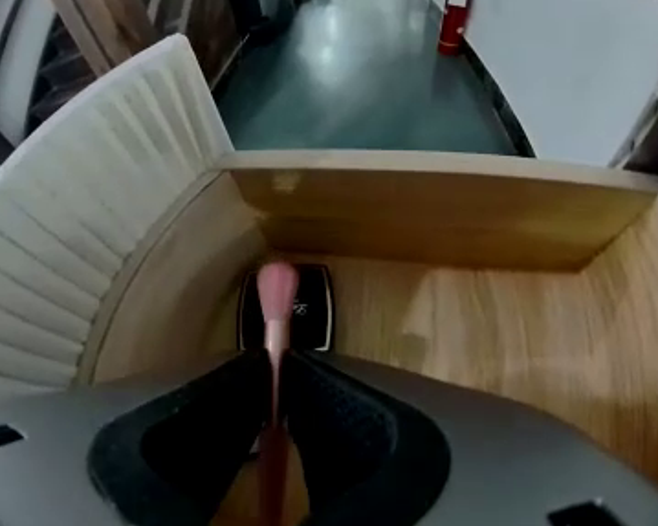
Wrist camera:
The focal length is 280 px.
Figure out whether pixel (x=99, y=125) or the red fire extinguisher at (x=453, y=13) is nearer the camera. Pixel (x=99, y=125).
I need to know if the slim makeup stick at (x=275, y=306) is closer than 60 millimetres to the camera. Write 1 for yes and 0 for no. 0
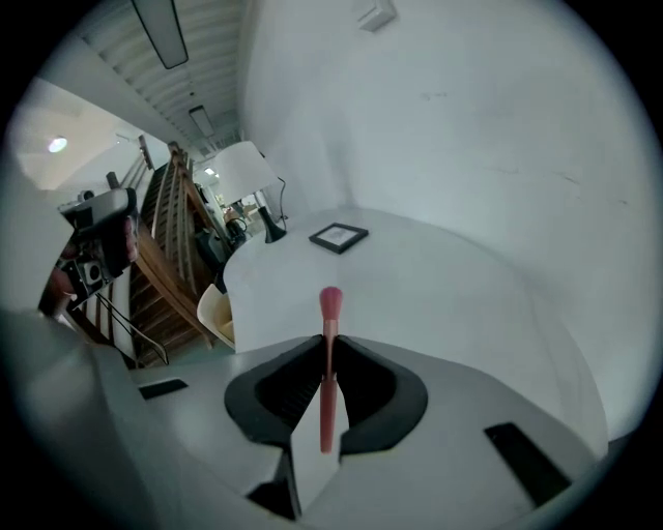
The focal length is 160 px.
Figure out whether the pink makeup brush at (x=328, y=378) or pixel (x=309, y=316) is nearer the camera. The pink makeup brush at (x=328, y=378).
I need to know if pixel (x=371, y=318) is closer than 100 millimetres to the camera. Write 1 for yes and 0 for no. 0
